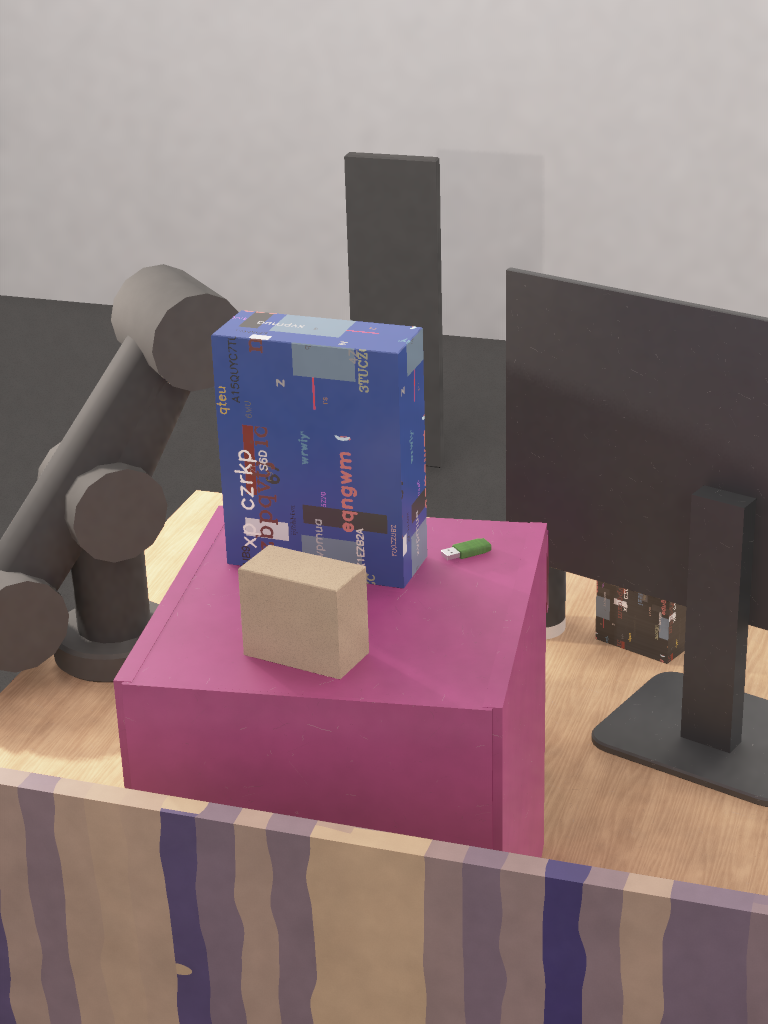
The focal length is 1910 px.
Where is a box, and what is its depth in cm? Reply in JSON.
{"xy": [323, 440], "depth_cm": 150.9}
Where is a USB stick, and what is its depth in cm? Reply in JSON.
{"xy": [467, 549], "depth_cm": 158.6}
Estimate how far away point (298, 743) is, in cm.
141.3
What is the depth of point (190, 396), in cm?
502.6
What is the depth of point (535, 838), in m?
1.696
